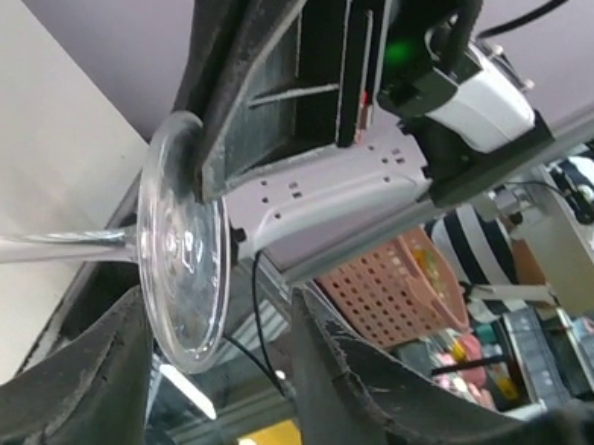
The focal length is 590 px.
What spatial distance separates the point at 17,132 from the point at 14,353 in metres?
0.239

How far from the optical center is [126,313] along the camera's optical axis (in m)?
0.119

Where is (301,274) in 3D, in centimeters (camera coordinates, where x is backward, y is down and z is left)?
(-93.0, 8.1, -0.5)

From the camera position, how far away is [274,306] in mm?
869

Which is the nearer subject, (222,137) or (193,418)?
(222,137)

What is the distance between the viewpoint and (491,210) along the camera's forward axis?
115.4cm

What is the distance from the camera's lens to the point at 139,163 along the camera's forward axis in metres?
0.746

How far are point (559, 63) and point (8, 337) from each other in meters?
0.696

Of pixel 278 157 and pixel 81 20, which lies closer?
pixel 278 157

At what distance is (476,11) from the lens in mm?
320

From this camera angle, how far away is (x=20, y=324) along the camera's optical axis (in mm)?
467

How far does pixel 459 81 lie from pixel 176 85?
0.523 metres

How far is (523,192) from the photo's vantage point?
1.102 m

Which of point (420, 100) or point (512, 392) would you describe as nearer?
point (420, 100)

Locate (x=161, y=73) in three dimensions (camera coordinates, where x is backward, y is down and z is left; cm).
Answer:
(-79.5, -20.4, 18.5)

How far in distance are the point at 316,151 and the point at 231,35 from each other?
5.4 centimetres

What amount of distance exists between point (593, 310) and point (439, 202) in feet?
2.002

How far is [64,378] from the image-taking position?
3.33 inches

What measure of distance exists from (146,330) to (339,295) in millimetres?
930

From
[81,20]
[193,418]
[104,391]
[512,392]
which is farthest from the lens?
[512,392]

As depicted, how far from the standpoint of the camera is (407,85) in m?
0.337

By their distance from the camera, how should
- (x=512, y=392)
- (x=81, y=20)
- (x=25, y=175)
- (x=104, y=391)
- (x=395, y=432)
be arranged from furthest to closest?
(x=512, y=392)
(x=81, y=20)
(x=25, y=175)
(x=104, y=391)
(x=395, y=432)

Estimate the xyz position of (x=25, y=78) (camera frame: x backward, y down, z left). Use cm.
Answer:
(-62.7, -16.1, 30.2)
